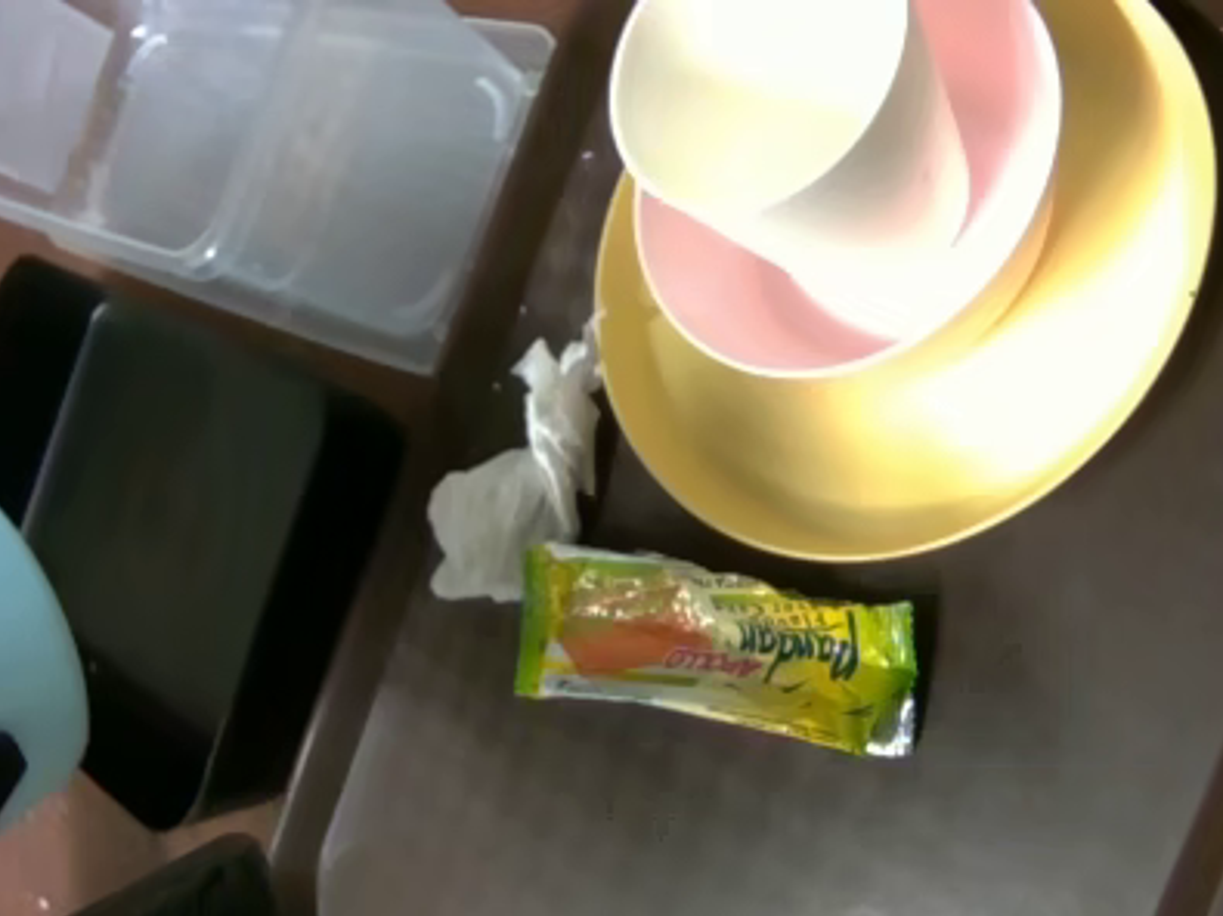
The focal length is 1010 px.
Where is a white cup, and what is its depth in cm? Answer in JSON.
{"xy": [784, 134], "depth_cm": 22.7}
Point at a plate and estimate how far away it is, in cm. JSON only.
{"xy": [862, 465], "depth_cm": 29.4}
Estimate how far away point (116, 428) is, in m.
0.488
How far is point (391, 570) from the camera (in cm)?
37.4
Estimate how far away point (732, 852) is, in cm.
30.1
